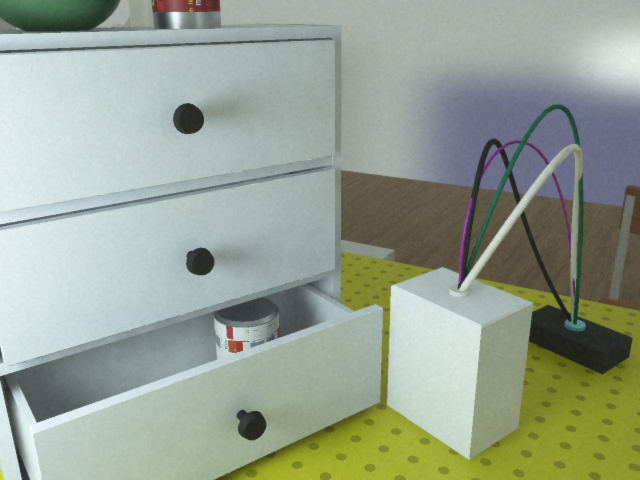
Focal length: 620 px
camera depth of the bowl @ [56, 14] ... 521mm
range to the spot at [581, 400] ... 744mm
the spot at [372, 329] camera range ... 679mm
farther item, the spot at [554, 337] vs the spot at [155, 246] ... The spot at [554, 337]
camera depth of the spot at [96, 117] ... 528mm
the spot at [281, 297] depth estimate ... 800mm
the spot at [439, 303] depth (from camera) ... 637mm
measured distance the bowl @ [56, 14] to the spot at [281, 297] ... 421mm
